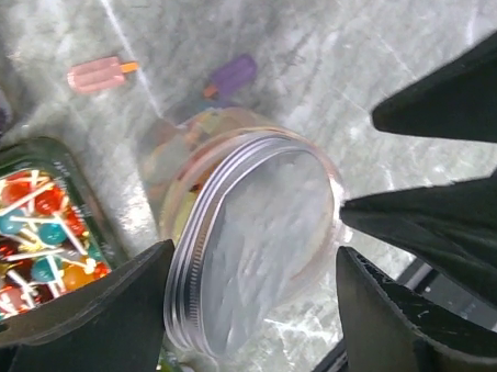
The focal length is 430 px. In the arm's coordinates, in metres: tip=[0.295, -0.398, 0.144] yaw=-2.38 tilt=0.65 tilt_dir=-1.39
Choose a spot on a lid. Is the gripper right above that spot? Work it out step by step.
Lid: pixel (257, 243)
Spot straight below the gripper: (253, 250)
Offset right in the picture ≈ 0.003 m
Offset up in the picture ≈ 0.001 m
Picture right, in the arm's axes = (cos(yaw), sin(yaw)) = (cos(-2.38), sin(-2.38)) = (-0.724, -0.690)
Picture up, in the arm's axes = (-sin(yaw), cos(yaw)) = (0.690, -0.724)
Move = offset right × picture right + offset up × picture up = 0.003 × (-0.724, -0.690) + 0.001 × (0.690, -0.724) = (-0.001, -0.003) m
Goal = tip + move = (0.295, -0.398) + (-0.001, -0.003) = (0.294, -0.401) m
Distance to move = √((-0.001)² + (-0.003)²) = 0.003 m
Lined up (within 0.02 m)? 0.003 < 0.02, so yes
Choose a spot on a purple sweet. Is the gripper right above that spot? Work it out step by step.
Purple sweet: pixel (237, 72)
Spot straight below the gripper: (253, 250)
Offset right in the picture ≈ 0.035 m, ignoring height (the point only appears left of the landing spot because of the viewpoint)
Offset up in the picture ≈ 0.052 m
Picture right, in the arm's axes = (cos(yaw), sin(yaw)) = (cos(-2.38), sin(-2.38)) = (-0.724, -0.690)
Picture up, in the arm's axes = (-sin(yaw), cos(yaw)) = (0.690, -0.724)
Move = offset right × picture right + offset up × picture up = 0.035 × (-0.724, -0.690) + 0.052 × (0.690, -0.724) = (0.011, -0.062) m
Goal = tip + move = (0.295, -0.398) + (0.011, -0.062) = (0.306, -0.460) m
Distance to move = √(0.011² + (-0.062)²) = 0.063 m
Lined up (within 0.02 m)? 0.063 ≥ 0.02, so no
